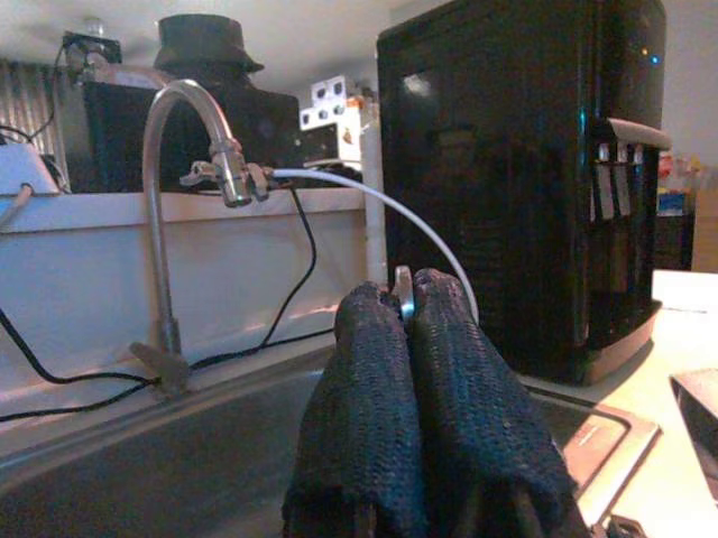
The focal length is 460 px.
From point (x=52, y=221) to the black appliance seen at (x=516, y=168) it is forty-nine centimetres.
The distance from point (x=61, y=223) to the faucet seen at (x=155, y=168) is eleven centimetres.
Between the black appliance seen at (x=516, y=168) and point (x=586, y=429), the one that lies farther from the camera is the black appliance seen at (x=516, y=168).
